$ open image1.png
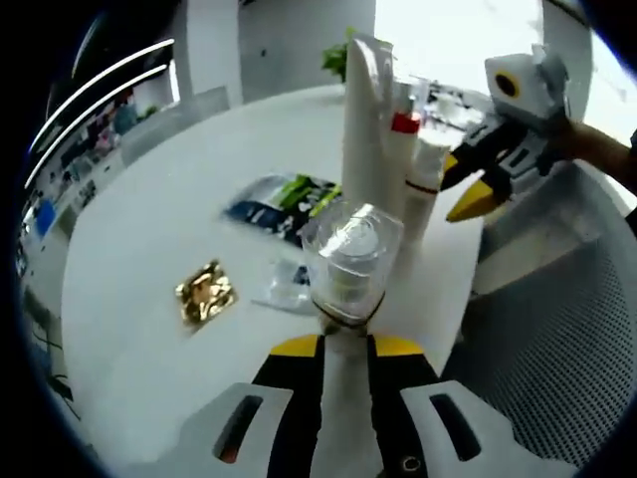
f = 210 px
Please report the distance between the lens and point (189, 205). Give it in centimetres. About 27.5 cm.
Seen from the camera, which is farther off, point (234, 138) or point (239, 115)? Point (239, 115).
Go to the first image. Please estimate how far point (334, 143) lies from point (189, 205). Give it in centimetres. About 30.3 cm.
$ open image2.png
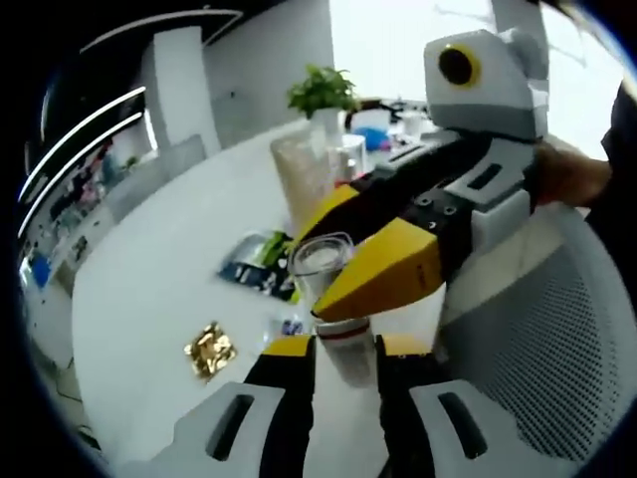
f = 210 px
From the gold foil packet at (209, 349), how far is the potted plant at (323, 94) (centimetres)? About 96.3 cm.
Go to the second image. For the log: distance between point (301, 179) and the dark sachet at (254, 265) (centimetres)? About 20.9 cm.
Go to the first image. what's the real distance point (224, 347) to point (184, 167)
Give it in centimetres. About 45.4 cm.
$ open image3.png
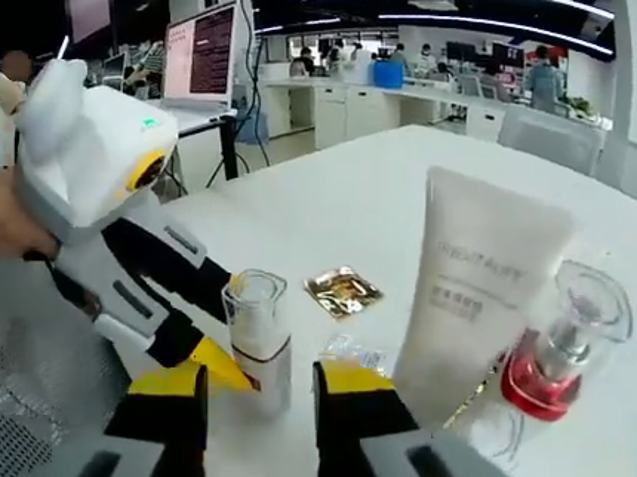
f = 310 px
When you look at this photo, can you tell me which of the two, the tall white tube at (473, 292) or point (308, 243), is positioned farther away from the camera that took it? Point (308, 243).
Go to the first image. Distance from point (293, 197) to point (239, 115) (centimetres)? About 73.3 cm.
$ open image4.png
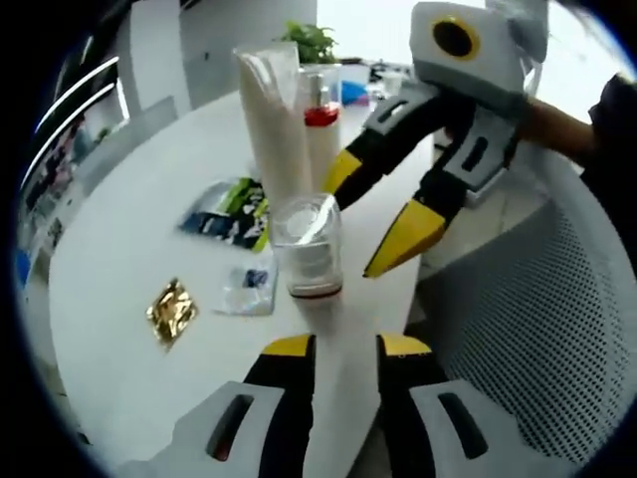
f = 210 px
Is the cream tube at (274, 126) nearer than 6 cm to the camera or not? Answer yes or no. No.
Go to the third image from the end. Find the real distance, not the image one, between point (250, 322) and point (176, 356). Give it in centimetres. About 12.1 cm.
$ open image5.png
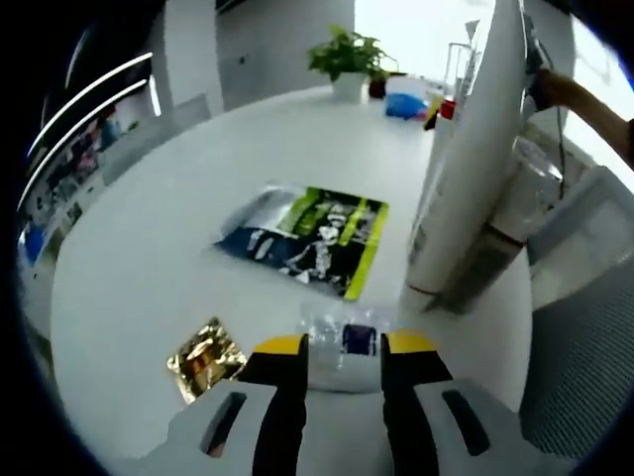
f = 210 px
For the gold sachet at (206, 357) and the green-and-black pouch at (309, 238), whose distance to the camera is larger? The green-and-black pouch.
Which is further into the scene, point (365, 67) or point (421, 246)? Point (365, 67).
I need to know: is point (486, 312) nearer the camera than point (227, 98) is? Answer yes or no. Yes.
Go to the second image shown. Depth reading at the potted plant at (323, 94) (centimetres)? About 75.4 cm.
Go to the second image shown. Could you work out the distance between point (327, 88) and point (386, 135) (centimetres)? About 43.8 cm.
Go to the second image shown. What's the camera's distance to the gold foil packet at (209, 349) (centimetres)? About 19.4 cm.
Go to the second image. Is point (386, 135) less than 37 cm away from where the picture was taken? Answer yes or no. No.
